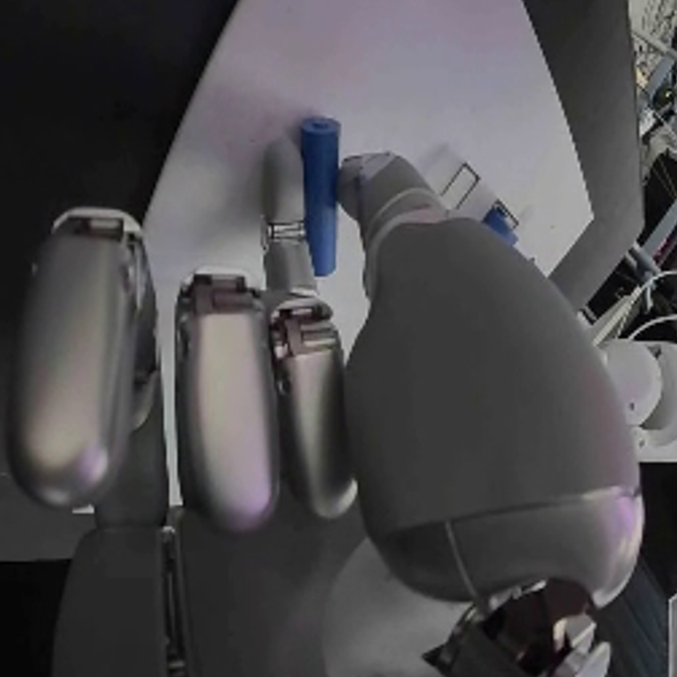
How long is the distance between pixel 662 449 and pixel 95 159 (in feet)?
1.68

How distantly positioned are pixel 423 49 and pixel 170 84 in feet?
0.31

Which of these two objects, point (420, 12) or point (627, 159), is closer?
point (420, 12)

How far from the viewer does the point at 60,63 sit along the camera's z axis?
0.07 m

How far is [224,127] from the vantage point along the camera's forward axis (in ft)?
0.36

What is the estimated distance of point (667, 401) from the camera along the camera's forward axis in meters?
0.31

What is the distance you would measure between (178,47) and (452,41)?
4.17 inches

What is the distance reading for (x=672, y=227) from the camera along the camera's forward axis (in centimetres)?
94.8

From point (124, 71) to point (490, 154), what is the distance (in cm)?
17.8

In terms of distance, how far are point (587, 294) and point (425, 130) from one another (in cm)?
57.6

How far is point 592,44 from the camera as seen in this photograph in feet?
0.51

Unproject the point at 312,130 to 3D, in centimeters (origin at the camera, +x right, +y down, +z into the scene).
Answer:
(-0.9, -5.7, 11.4)

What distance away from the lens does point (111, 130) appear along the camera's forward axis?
3.72 inches

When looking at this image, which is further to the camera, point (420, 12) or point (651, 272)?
point (651, 272)

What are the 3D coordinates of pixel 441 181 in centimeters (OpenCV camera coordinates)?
(5.4, -6.5, 17.5)

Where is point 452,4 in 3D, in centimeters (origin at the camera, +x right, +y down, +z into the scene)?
(4.4, -10.2, 10.9)

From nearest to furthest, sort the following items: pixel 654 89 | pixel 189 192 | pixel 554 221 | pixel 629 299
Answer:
pixel 189 192, pixel 554 221, pixel 654 89, pixel 629 299

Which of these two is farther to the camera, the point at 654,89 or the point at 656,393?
the point at 654,89

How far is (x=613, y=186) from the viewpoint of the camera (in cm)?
31.3

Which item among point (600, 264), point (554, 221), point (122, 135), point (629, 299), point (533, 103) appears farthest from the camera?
point (629, 299)

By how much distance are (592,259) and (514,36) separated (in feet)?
1.38

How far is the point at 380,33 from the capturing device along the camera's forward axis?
10.8cm

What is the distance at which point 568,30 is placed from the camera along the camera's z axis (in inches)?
5.57
